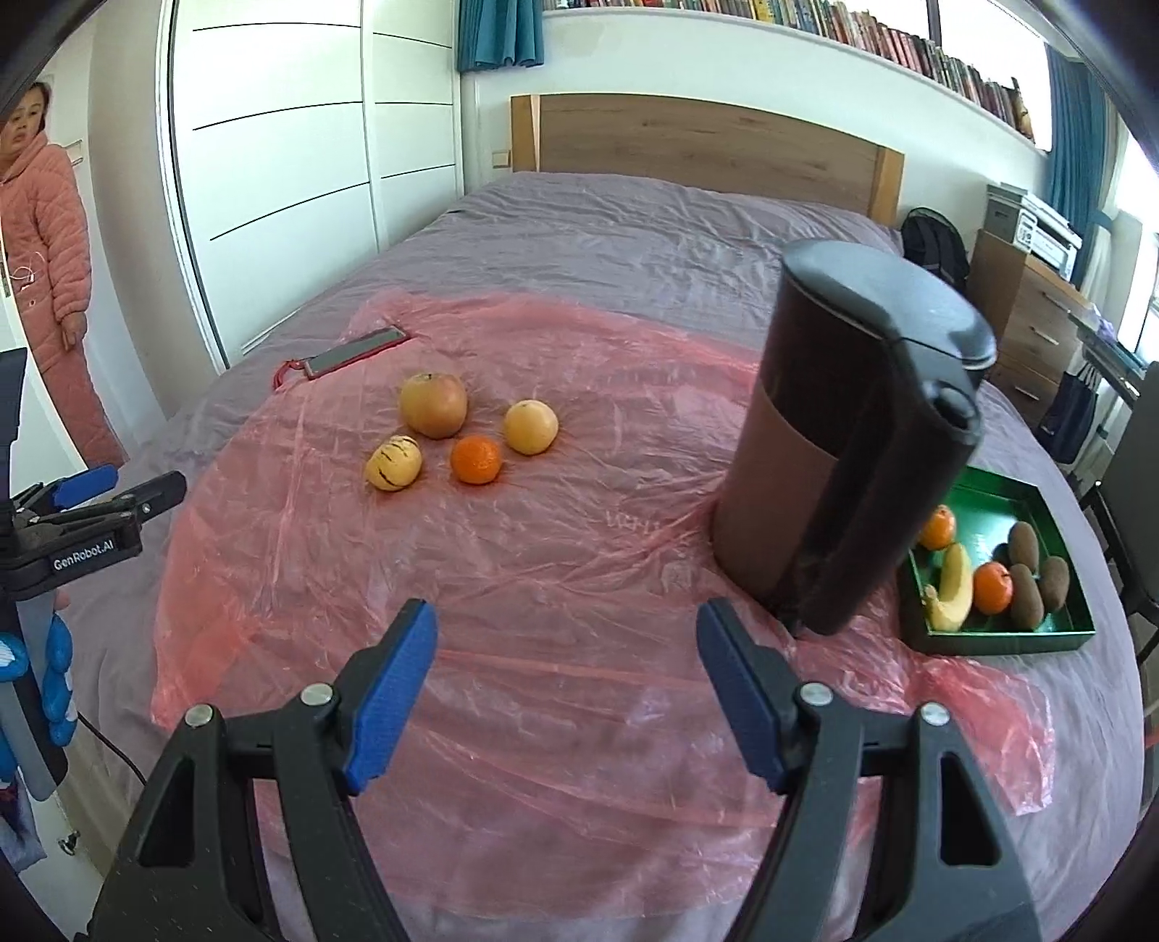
> As seen in the photo, which lies farther from the camera: the smaller orange at pixel (477, 459) or the kettle at pixel (863, 423)?
smaller orange
